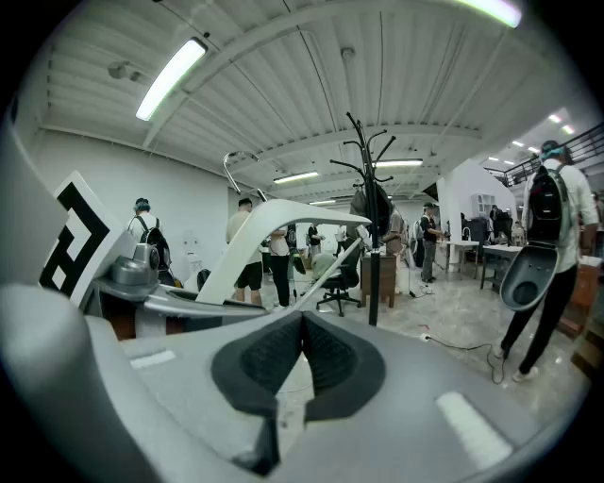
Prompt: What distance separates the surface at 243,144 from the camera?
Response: 2.40 m

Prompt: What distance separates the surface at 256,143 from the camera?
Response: 2.43 m

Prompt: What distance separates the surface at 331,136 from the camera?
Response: 2.21 m

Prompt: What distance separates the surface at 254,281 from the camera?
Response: 1.70 m

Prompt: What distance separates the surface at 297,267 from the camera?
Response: 2.13 m

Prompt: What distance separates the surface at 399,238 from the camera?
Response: 1.83 m

